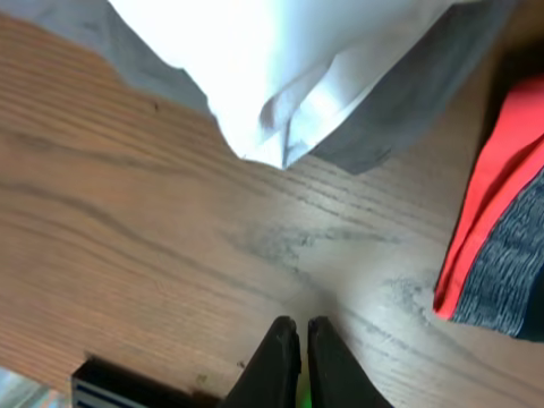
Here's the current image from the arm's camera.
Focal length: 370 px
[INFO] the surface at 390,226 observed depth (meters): 0.223
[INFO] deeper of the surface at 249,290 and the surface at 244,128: surface at 249,290
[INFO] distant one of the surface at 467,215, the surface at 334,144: surface at 467,215
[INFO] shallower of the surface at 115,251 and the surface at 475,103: surface at 475,103
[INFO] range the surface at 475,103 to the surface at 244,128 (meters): 0.136
